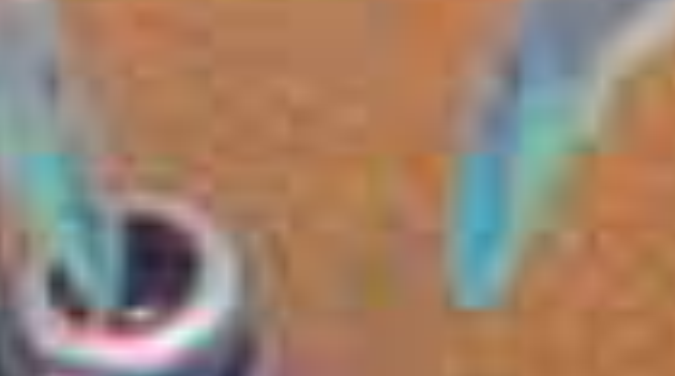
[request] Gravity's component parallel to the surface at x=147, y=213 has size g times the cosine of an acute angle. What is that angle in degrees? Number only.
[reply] 82
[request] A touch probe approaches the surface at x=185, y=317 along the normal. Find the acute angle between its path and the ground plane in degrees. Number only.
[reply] 67
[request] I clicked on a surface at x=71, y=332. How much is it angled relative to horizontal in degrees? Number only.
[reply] 21
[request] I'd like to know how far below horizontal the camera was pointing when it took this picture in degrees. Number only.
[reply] 46
